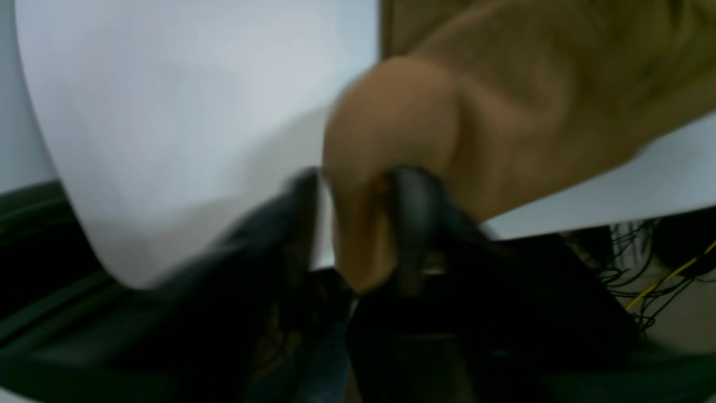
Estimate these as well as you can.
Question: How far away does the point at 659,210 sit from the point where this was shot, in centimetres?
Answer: 14.6 cm

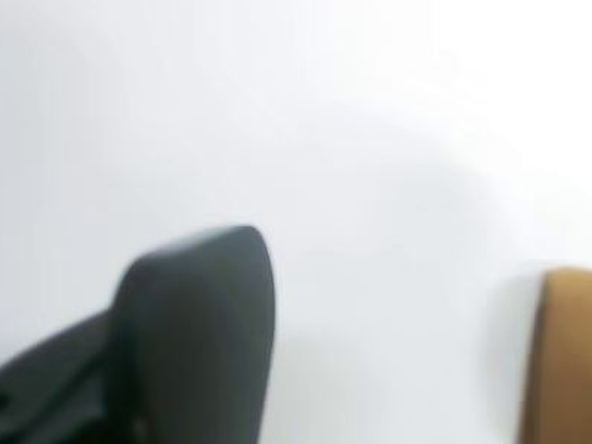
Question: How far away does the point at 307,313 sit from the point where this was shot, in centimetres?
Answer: 20.2 cm

